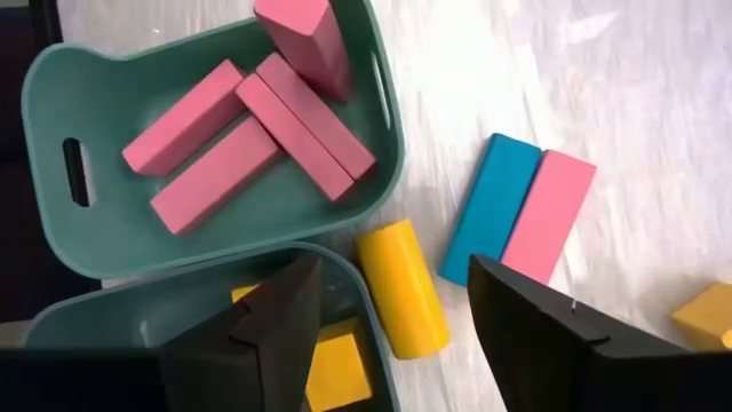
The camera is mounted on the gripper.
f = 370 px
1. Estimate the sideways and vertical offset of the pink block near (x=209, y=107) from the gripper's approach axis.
left by 8.8 cm, up by 3.7 cm
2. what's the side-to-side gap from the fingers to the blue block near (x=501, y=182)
right by 5.4 cm
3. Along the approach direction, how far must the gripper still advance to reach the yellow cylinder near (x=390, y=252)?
5.7 cm
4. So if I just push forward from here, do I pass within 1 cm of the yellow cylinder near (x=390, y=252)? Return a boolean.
false
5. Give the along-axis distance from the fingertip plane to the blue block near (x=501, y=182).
7.6 cm
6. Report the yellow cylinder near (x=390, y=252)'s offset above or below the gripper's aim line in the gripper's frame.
down by 2.4 cm
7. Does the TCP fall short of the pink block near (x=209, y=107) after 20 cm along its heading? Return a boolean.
false
